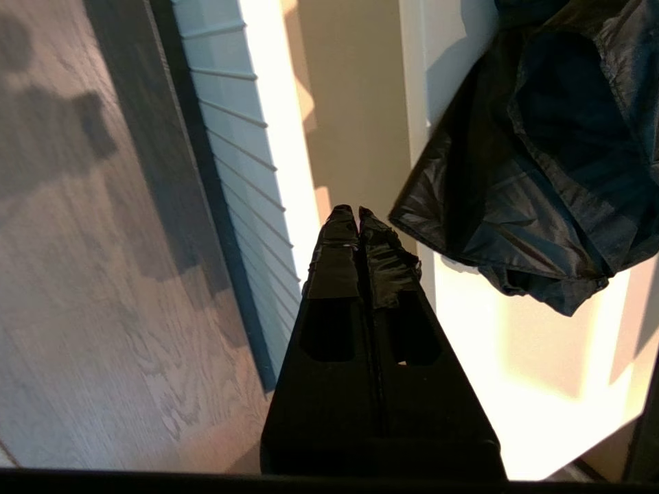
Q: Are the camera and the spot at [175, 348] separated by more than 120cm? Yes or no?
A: No.
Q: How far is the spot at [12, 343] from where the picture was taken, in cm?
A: Approx. 57.0cm.
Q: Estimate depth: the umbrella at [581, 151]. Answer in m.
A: Approx. 0.196m.
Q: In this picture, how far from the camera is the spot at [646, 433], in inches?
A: Approx. 23.9in.
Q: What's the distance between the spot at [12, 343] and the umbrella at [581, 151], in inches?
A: Approx. 26.5in.
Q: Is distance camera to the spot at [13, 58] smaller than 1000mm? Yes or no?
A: Yes.
